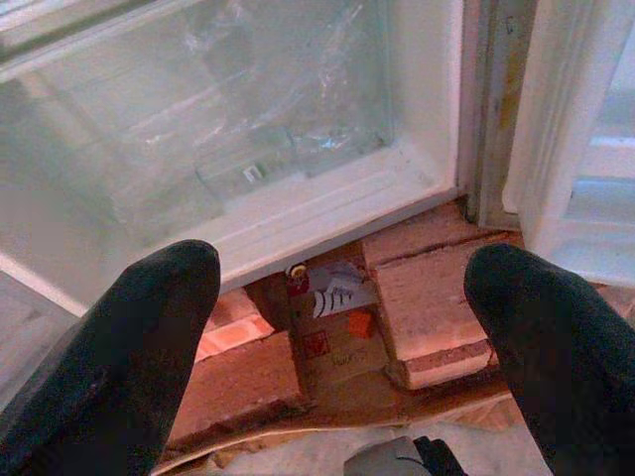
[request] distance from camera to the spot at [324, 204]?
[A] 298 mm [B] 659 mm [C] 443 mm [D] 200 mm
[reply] [C] 443 mm
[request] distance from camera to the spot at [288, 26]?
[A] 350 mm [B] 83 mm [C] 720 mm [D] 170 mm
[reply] [A] 350 mm
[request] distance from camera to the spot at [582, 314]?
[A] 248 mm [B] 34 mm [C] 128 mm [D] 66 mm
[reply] [D] 66 mm
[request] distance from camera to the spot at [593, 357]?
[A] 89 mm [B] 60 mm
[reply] [B] 60 mm
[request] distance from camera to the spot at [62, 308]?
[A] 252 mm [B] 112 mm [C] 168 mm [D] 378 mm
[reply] [D] 378 mm
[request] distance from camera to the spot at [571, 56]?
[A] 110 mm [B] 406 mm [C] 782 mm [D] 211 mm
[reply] [D] 211 mm
